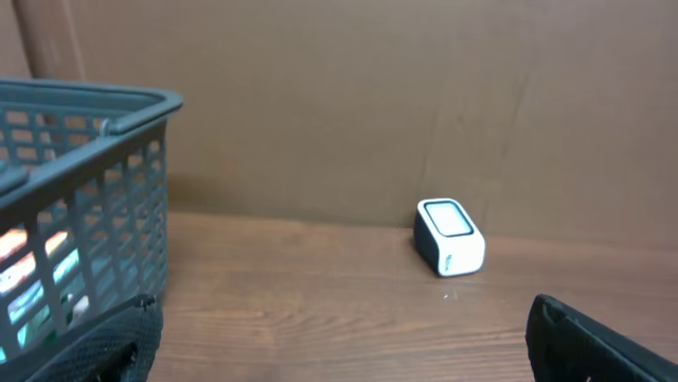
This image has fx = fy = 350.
The Euclidean distance from the gripper fingertips to the basket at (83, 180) is 24.9 centimeters.
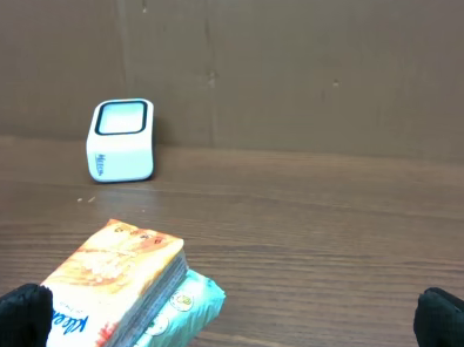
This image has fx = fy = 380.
The Euclidean distance from the gripper fingertips to the pale green plastic packet is 11.1 centimeters.
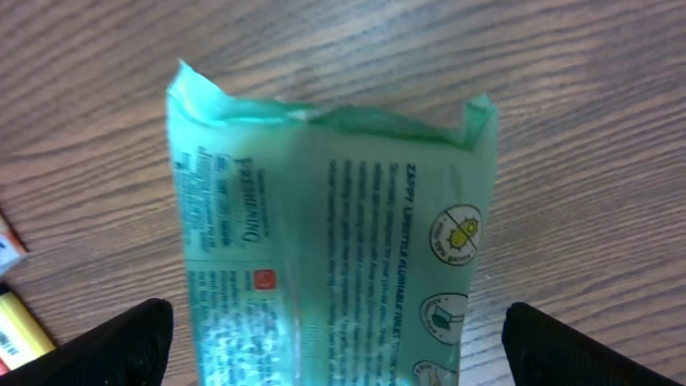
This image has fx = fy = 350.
The Euclidean distance from the gripper fingertips to the teal packet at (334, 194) is 4.1 centimeters.
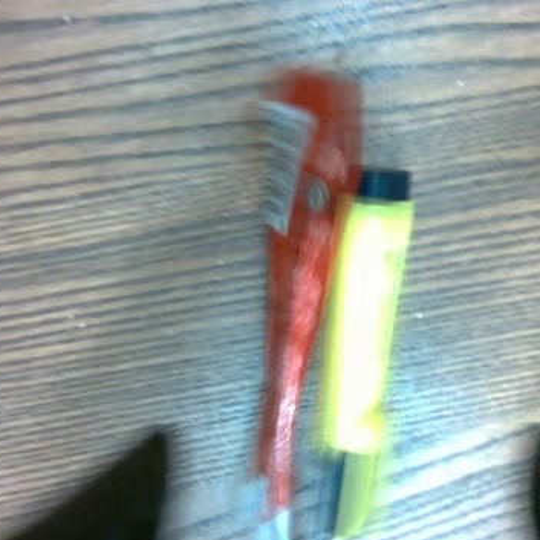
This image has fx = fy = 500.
The Euclidean distance from the gripper fingertips to the barcode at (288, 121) is 9.2 centimeters.
